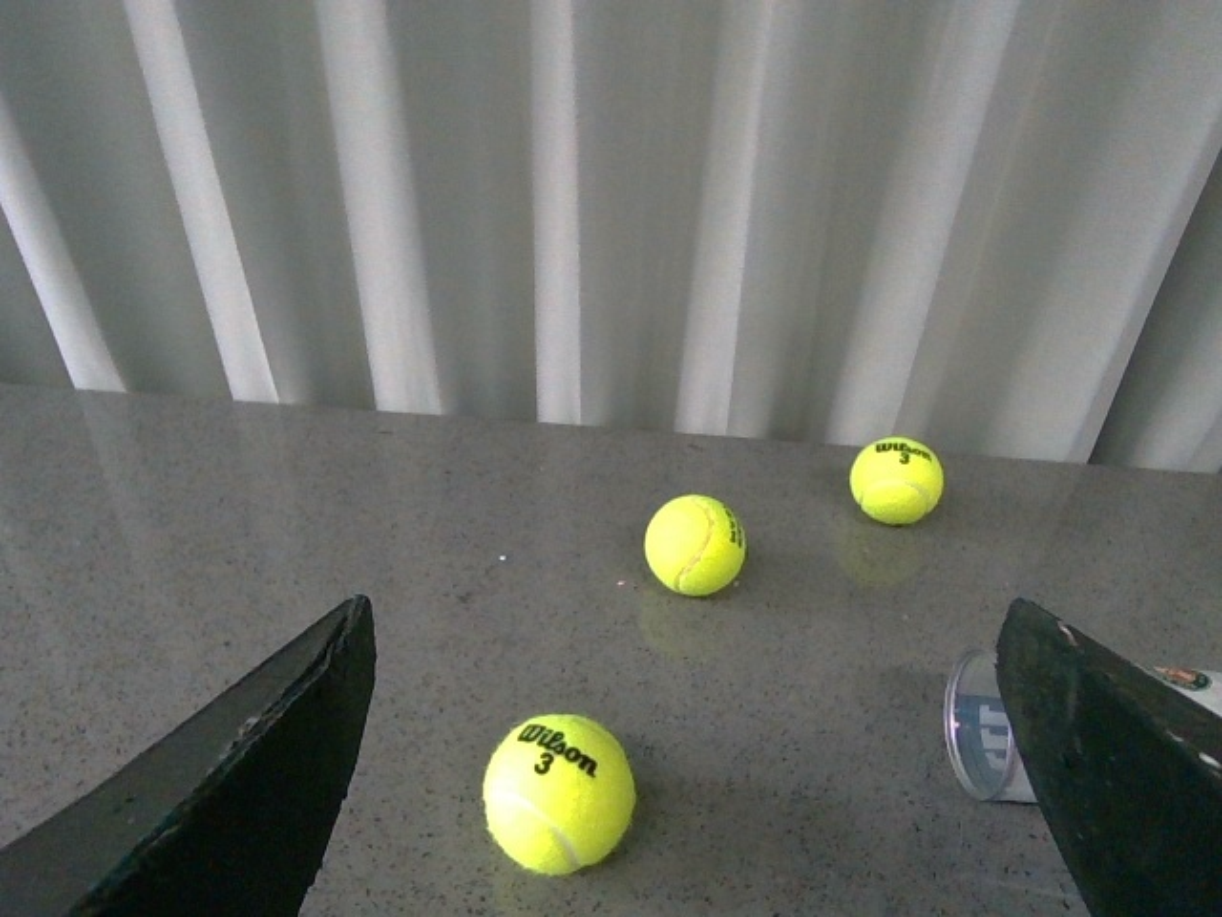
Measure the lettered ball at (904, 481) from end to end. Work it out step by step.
Real span ≈ 6.8 cm
Edge pixels: (850, 481), (944, 481)
Span in the image = 944 − 850 = 94 px
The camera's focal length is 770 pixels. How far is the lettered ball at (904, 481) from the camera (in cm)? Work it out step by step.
Distance from the camera = focal length × real span ÷ span in the image = 770 × 6.8 ÷ 94 = 55.7 cm
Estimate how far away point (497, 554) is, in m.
0.542
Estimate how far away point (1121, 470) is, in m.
0.705
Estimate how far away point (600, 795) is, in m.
0.327
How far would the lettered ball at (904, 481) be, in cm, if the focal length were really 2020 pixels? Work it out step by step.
Distance from the camera = focal length × real span ÷ span in the image = 2020 × 6.8 ÷ 94 = 146.1 cm
